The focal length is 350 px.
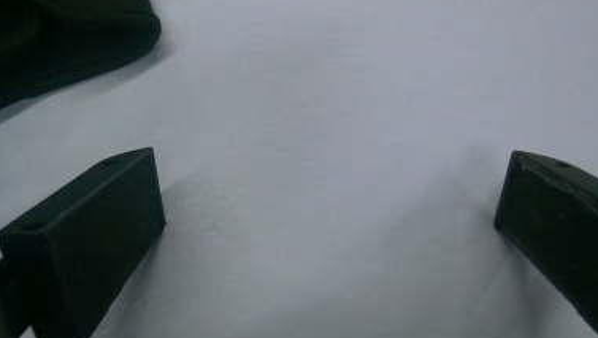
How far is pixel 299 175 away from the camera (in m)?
0.10

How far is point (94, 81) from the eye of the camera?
11.7cm

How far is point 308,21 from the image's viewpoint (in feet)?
0.42

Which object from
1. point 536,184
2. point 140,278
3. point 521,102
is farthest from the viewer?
point 521,102

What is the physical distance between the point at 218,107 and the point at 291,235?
4.9cm

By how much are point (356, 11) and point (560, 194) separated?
3.79 inches

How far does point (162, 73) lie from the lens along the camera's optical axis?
11.9 cm

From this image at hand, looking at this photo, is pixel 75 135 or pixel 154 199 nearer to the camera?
pixel 154 199

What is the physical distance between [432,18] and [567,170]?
0.271 ft

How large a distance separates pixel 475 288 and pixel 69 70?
141 mm

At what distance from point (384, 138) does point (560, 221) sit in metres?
0.05

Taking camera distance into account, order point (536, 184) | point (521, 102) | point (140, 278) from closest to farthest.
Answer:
1. point (536, 184)
2. point (140, 278)
3. point (521, 102)

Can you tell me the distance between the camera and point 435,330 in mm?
86

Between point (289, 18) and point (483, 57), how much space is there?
0.07 metres

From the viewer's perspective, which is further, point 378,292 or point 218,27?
point 218,27

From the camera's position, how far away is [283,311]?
0.290ft

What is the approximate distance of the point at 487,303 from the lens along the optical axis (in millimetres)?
89

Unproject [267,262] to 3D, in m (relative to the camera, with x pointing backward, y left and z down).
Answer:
(-0.093, 0.009, 0.025)

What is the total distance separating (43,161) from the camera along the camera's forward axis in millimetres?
106

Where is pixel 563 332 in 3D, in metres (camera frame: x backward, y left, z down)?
(-0.086, -0.068, 0.042)

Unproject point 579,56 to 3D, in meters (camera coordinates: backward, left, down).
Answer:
(-0.122, -0.102, -0.041)

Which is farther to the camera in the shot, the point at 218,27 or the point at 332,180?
the point at 218,27

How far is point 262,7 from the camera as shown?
131 mm
